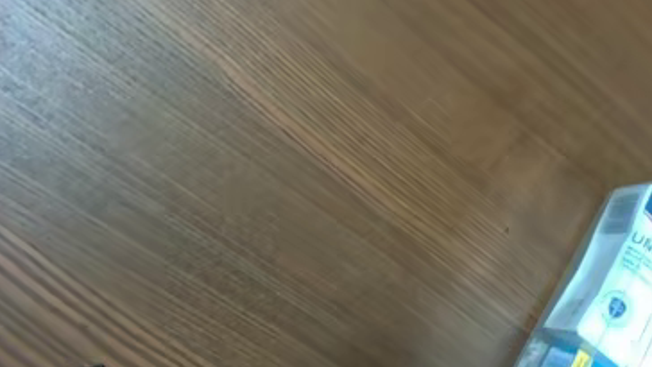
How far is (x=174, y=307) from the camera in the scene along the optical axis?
0.304 meters

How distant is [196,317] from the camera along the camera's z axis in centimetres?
30.6

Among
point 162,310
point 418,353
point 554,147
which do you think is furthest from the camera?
point 554,147

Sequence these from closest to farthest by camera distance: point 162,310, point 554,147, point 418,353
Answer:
point 162,310 < point 418,353 < point 554,147

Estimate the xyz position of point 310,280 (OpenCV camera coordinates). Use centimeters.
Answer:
(-0.8, 5.3, 32.1)

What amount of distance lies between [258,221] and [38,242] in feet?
0.341

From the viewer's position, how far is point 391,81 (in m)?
0.344

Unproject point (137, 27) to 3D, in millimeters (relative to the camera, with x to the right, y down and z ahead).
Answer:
(-96, -80, 314)

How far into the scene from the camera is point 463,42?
0.358m

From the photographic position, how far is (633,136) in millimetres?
382

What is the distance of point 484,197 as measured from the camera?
0.351m

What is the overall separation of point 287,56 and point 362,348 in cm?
16.8

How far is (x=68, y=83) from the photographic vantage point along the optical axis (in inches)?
11.96

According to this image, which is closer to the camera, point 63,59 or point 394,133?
point 63,59

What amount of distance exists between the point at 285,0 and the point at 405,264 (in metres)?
0.164

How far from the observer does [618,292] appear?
31.2 cm

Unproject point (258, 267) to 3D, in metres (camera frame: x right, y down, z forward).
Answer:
(-0.035, 0.045, 0.315)

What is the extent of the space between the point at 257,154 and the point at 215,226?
4.4cm

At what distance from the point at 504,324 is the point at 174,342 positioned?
190 mm

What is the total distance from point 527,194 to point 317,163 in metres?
0.136

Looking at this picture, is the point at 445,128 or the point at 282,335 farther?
the point at 445,128

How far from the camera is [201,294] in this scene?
0.308 m

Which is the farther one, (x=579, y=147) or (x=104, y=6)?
(x=579, y=147)
